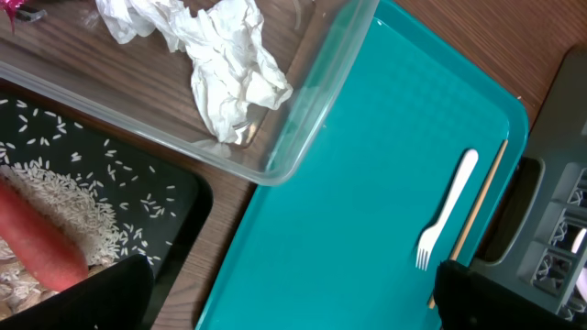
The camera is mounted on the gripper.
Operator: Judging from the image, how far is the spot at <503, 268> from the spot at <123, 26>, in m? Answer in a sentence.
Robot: It's about 0.484 m.
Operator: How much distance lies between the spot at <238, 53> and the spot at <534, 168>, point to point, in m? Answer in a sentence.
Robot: It's about 0.399 m.
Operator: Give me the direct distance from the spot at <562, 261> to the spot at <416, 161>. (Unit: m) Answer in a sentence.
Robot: I get 0.196 m.
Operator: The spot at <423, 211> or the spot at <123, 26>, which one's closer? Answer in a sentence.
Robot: The spot at <123, 26> is closer to the camera.
